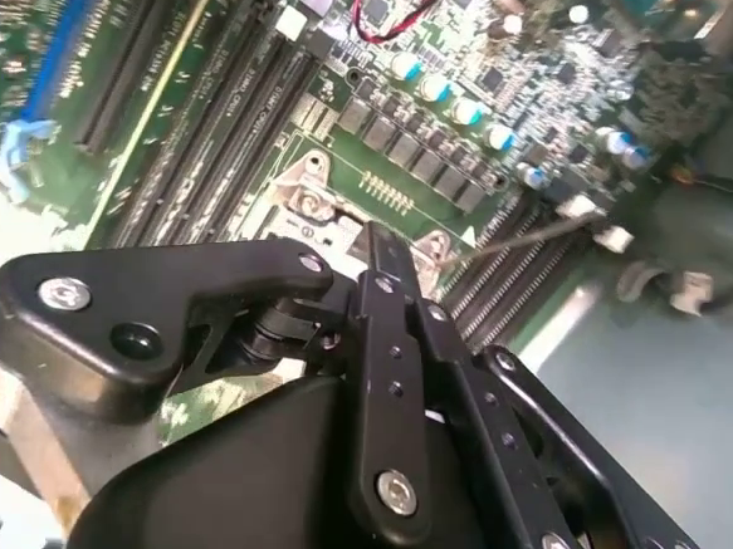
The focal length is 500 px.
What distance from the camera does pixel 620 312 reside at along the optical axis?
0.621 ft

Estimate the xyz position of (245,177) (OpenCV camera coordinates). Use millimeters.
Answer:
(-43, -35, 177)

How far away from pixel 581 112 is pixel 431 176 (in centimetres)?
6.0

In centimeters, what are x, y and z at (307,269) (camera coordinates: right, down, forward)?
(-1.3, -0.1, 10.7)

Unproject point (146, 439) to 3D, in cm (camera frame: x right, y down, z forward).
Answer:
(-3.0, 2.3, 6.7)

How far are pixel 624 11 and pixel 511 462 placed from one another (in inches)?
6.39

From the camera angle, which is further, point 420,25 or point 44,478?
point 420,25

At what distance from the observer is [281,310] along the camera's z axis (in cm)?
10.0

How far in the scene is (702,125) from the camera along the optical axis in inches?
7.27

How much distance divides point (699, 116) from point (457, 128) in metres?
0.092

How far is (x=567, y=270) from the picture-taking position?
0.669 feet

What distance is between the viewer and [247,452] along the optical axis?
2.59 inches

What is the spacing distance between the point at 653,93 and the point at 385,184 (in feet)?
0.336

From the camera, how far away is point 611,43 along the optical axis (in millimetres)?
171

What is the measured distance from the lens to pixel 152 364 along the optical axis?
0.212 feet

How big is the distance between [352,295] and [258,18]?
93 millimetres

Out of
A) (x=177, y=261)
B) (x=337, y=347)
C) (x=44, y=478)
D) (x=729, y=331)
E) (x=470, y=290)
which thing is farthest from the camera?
(x=470, y=290)

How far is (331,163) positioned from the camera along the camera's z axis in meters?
0.178

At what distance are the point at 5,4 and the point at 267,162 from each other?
8.2cm

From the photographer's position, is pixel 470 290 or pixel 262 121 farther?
pixel 470 290

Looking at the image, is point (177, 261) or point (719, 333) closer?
point (177, 261)

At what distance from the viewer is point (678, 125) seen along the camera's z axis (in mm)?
184

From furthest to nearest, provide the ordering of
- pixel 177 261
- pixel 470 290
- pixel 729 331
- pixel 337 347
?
pixel 470 290 > pixel 729 331 > pixel 337 347 > pixel 177 261
